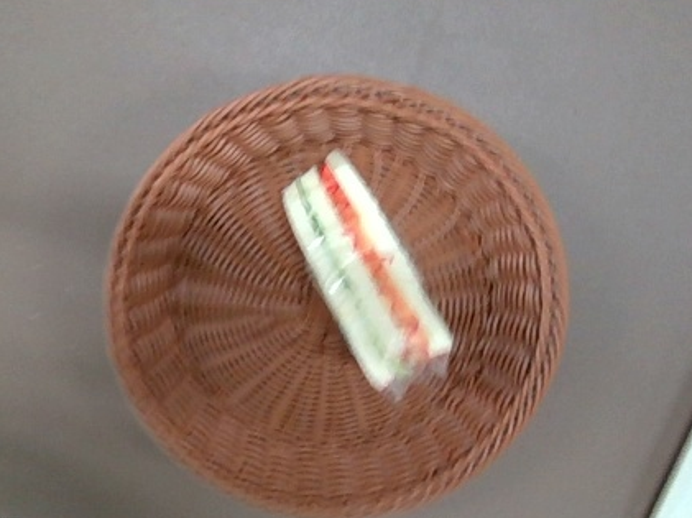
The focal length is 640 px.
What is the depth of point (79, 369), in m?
0.492
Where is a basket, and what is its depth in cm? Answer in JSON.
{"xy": [244, 379], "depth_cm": 46.8}
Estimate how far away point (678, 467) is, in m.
0.472
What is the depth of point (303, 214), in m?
0.395
